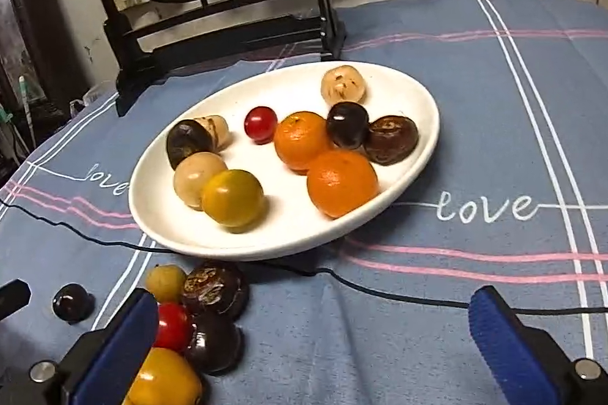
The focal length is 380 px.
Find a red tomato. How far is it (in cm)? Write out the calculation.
Position in the image: (261, 120)
Opposite edges: (253, 142), (266, 106)
Span in pixels = sqrt((266 - 253)^2 + (142 - 106)^2) = 38 px
Real span: about 3.3 cm
Distance from the camera = focal length * real span / span in pixels = 380 * 3.3 / 38 = 33.0 cm
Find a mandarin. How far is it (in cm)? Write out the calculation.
Position in the image: (343, 180)
Opposite edges: (310, 197), (370, 164)
Span in pixels = sqrt((370 - 310)^2 + (197 - 164)^2) = 68 px
Real span: about 4.2 cm
Distance from the camera = focal length * real span / span in pixels = 380 * 4.2 / 68 = 23.5 cm
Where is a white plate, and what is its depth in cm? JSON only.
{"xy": [289, 224], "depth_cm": 25.0}
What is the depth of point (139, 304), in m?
0.09
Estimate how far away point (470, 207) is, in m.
0.23
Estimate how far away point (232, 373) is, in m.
0.18
